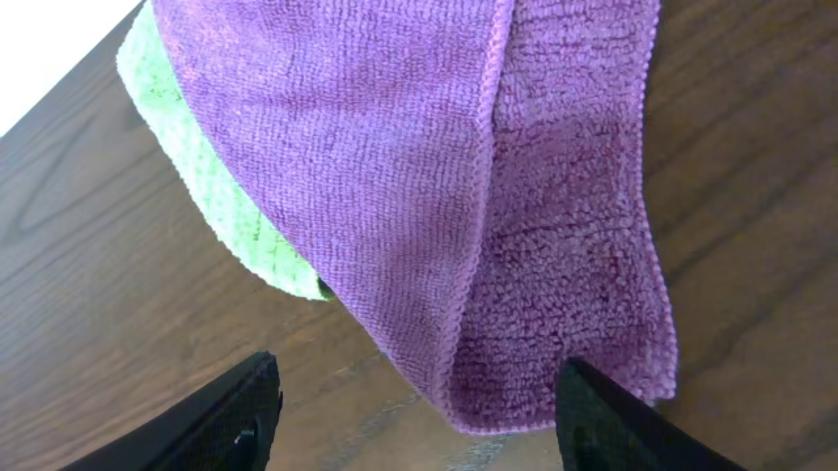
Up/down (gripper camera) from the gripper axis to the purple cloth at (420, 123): up
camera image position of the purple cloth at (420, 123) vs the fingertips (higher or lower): higher
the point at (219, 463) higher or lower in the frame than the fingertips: lower
